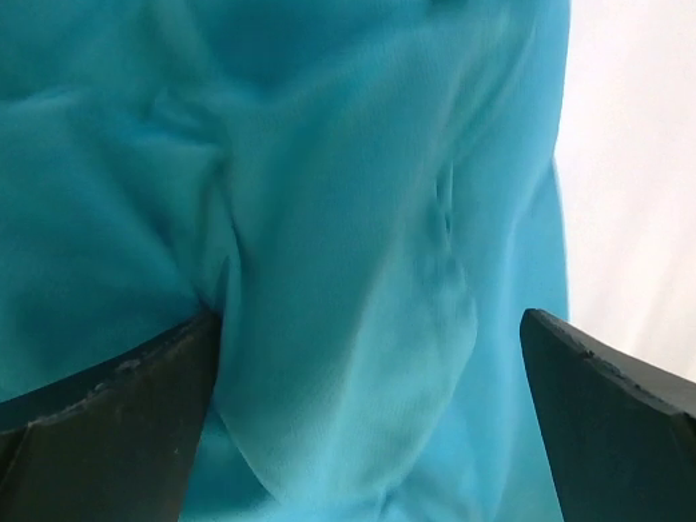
- Find how much deeper the surface at 299,327 is than the surface at 611,418 in this image. Roughly is fine. Don't use digits.
- Six centimetres
- Determine whether the surface at 11,64 is positioned at a distance of less than 18 centimetres from the camera. Yes or no?
- Yes
- What depth would a depth sensor at the camera report for the surface at 170,76? Roughly is fine. Don't use digits.
- Fourteen centimetres
